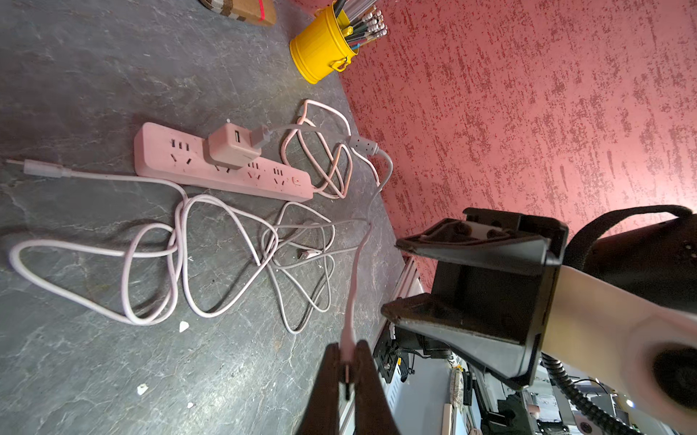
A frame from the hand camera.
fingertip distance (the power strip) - 10 inches
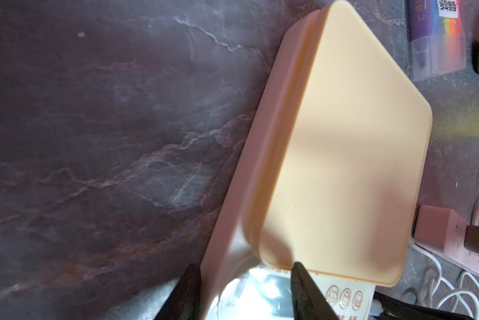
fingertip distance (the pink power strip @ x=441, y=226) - 9 inches
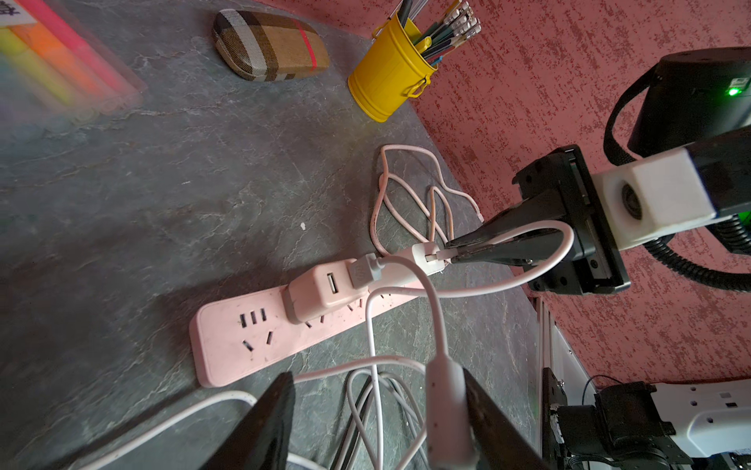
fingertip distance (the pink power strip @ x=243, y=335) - 4 inches
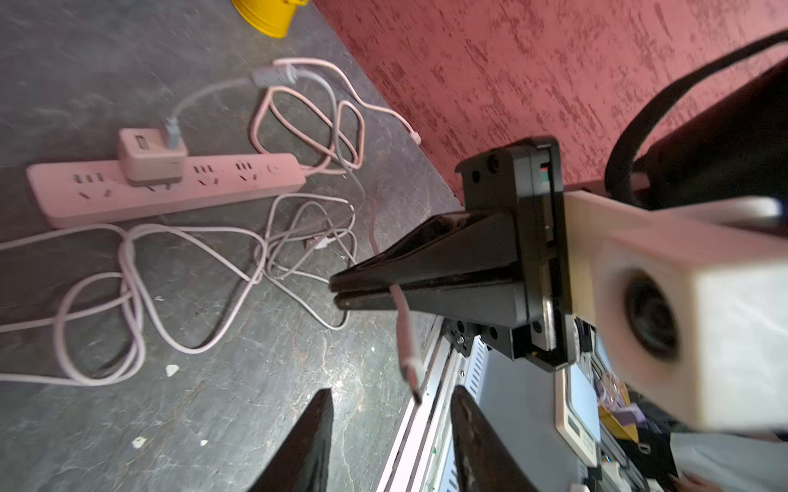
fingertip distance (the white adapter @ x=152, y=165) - 10 inches
